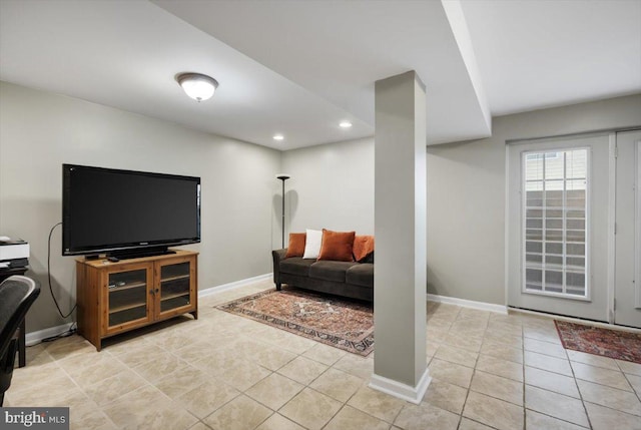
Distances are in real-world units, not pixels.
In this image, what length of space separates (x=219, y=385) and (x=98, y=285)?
1.50 m

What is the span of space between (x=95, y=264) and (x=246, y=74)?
222cm

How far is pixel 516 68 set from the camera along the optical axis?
8.20 feet

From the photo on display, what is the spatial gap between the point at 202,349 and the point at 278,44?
8.39ft

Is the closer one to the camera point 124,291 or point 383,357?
point 383,357

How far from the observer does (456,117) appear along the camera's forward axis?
292cm

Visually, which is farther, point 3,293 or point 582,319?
point 582,319

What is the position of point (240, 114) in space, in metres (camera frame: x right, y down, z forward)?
(-0.98, -1.23, 3.56)

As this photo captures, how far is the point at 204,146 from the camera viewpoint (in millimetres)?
4293

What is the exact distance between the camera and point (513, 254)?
12.1 ft

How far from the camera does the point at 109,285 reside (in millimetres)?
2686

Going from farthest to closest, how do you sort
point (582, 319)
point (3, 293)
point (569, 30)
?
point (582, 319) → point (569, 30) → point (3, 293)

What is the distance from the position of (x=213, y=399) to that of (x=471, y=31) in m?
3.09

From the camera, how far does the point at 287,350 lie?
2619 millimetres

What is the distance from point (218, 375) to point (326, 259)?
7.92 feet

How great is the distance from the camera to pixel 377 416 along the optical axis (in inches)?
69.7

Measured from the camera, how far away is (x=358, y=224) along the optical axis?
4758 mm

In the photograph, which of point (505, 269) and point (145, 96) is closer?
point (145, 96)

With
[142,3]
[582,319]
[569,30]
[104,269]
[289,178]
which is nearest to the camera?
[142,3]

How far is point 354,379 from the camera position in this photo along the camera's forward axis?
217 cm

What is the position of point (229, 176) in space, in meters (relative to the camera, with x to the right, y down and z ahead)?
(-1.46, -0.61, 4.65)

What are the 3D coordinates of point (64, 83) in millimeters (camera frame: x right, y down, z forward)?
(-2377, -1219, 2684)

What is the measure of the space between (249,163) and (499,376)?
14.3ft
